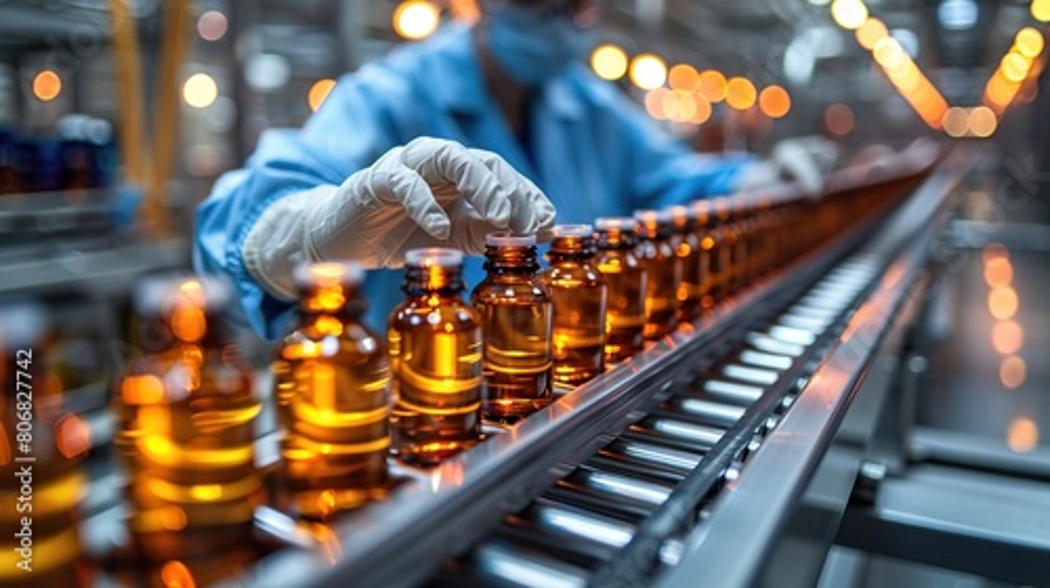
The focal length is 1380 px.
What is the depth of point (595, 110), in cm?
167.4
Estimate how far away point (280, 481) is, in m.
0.629
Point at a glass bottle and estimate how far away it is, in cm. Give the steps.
Pixel: (187, 431)
Edges: (177, 278), (198, 582)
Size in the image = √((198 − 177)² + (582 − 278)²) = 305 px
True size ≈ 13.0 cm
Distance from the camera = focal length × true size ÷ size in the image = 1380 × 13.0 ÷ 305 = 58.8 cm
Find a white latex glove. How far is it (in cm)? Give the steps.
Pixel: (395, 213)
Edges: (244, 246), (532, 183)
Size in the image = √((532 − 244)² + (246 − 183)²) = 295 px
True size ≈ 16.7 cm
Distance from the camera = focal length × true size ÷ size in the image = 1380 × 16.7 ÷ 295 = 78.1 cm
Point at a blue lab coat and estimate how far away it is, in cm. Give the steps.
Pixel: (458, 110)
Edges: (198, 211), (744, 156)
Size in the image = √((744 − 198)² + (211 − 156)²) = 549 px
True size ≈ 53.5 cm
Distance from the camera = focal length × true size ÷ size in the image = 1380 × 53.5 ÷ 549 = 134.5 cm
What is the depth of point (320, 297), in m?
0.615
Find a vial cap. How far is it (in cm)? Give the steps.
Pixel: (328, 274)
Edges: (295, 276), (364, 271)
Size in the image = √((364 − 295)² + (276 − 271)²) = 69 px
True size ≈ 3.1 cm
Distance from the camera = focal length × true size ÷ size in the image = 1380 × 3.1 ÷ 69 = 62.0 cm
